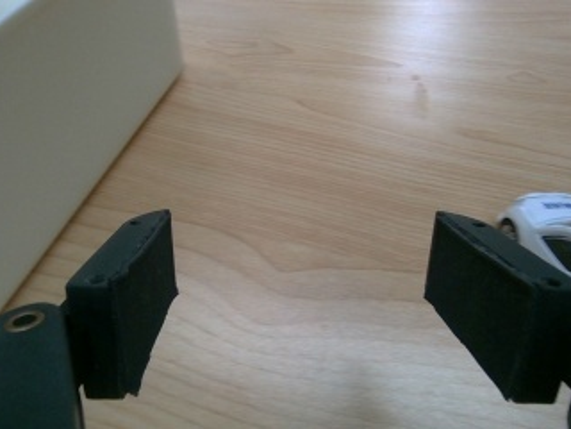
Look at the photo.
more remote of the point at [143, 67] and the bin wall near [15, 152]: The point at [143, 67]
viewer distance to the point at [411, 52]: 26.0 centimetres
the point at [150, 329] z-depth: 8.1 centimetres
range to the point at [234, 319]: 15.6 centimetres
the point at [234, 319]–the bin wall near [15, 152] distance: 10.5 centimetres
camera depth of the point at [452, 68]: 24.9 centimetres
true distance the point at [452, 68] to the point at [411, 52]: 2.9 centimetres
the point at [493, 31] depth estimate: 27.3 centimetres
